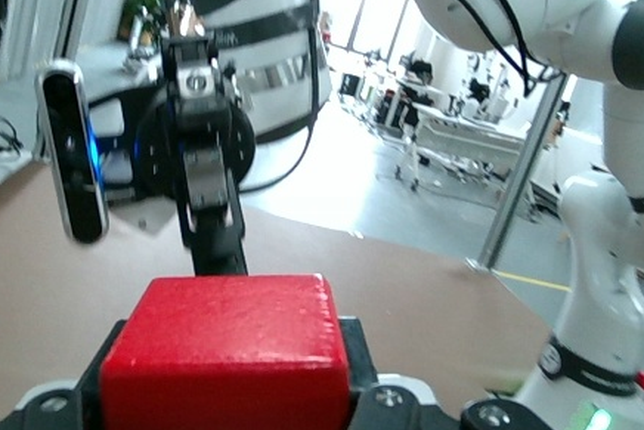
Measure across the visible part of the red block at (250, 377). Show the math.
True span ≈ 5.1 cm
Opposite edges: (101, 377), (347, 377)
Span in the image = 347 - 101 = 246 px
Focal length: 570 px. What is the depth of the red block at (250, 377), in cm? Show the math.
Depth = focal length * true span / span in the image = 570 * 5.1 / 246 = 11.8 cm
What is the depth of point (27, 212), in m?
1.097
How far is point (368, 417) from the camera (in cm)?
10.9
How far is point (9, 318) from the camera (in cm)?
77.3
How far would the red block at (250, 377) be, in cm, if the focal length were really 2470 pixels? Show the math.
Depth = focal length * true span / span in the image = 2470 * 5.1 / 246 = 51.2 cm
